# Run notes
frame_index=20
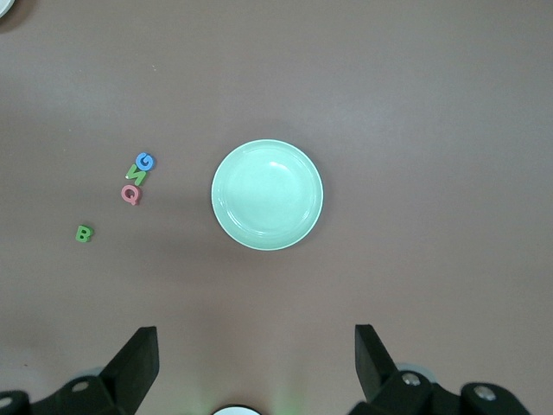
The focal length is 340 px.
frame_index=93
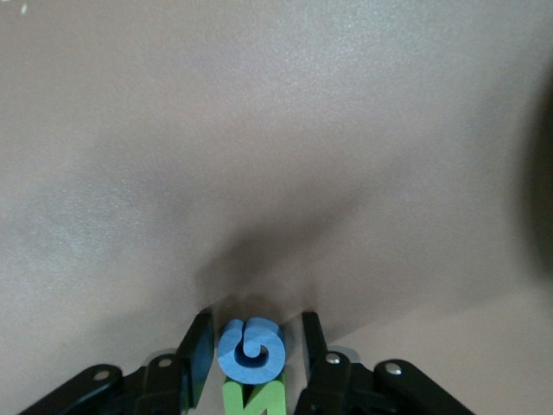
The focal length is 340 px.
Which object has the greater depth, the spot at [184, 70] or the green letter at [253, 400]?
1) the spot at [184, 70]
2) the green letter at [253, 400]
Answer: 2) the green letter at [253, 400]
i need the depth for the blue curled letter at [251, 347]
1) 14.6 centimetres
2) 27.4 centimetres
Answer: 1) 14.6 centimetres
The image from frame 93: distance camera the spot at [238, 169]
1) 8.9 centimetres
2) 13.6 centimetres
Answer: 2) 13.6 centimetres
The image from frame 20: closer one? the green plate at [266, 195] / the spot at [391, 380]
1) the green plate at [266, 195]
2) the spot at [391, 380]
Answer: 2) the spot at [391, 380]
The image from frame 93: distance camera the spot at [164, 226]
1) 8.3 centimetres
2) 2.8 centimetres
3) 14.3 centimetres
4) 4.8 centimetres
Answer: 3) 14.3 centimetres
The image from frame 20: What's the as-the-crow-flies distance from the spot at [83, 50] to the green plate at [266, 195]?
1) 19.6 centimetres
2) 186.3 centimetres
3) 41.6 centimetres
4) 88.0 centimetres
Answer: 3) 41.6 centimetres
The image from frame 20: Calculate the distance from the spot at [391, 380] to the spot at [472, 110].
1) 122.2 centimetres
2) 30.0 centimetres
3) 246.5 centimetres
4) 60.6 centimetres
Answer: 4) 60.6 centimetres
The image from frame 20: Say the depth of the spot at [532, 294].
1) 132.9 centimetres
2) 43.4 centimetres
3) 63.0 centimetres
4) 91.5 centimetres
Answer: 3) 63.0 centimetres
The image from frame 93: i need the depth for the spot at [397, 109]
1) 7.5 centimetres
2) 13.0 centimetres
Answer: 2) 13.0 centimetres
